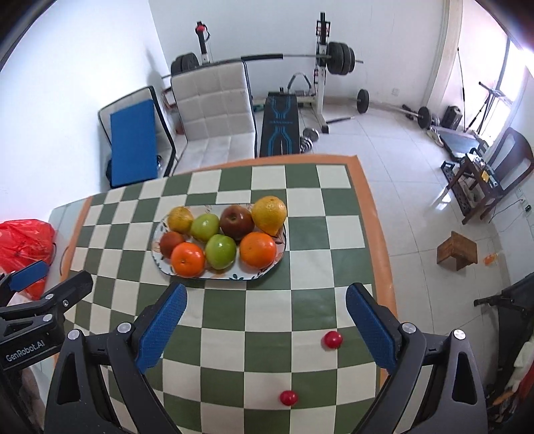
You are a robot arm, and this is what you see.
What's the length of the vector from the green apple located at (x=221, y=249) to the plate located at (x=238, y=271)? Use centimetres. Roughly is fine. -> Roughly 6cm.
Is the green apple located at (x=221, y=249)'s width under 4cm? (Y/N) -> N
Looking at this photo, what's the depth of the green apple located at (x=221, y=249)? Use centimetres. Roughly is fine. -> Close to 35cm.
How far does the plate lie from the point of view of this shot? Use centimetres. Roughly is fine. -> It's roughly 37cm from the lens.
